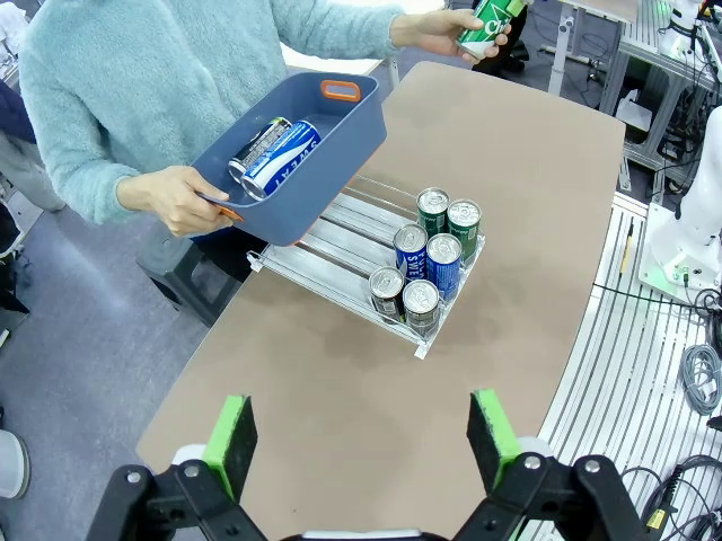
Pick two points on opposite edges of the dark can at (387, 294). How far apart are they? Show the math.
Actual size ~ 4.0 cm
Opposite edges: (373, 294), (401, 294)
Apparent size = 401 - 373 = 28 px
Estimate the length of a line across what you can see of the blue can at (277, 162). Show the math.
Actual size ~ 13.7 cm
Opposite edges: (248, 192), (313, 127)
Apparent size = sqrt((313 - 248)**2 + (192 - 127)**2) = 92 px
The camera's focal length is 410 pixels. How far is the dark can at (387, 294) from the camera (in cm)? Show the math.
Distance from the camera = focal length * actual size / apparent size = 410 * 4.0 / 28 = 58.6 cm
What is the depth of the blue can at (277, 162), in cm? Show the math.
Distance from the camera = focal length * actual size / apparent size = 410 * 13.7 / 92 = 61.1 cm
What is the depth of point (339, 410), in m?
0.631
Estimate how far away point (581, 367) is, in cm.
71.6
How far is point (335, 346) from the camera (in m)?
0.684
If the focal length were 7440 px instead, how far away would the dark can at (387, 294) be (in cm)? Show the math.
Distance from the camera = focal length * actual size / apparent size = 7440 * 4.0 / 28 = 1062.9 cm
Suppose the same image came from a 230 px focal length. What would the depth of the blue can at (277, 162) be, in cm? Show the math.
Distance from the camera = focal length * actual size / apparent size = 230 * 13.7 / 92 = 34.2 cm
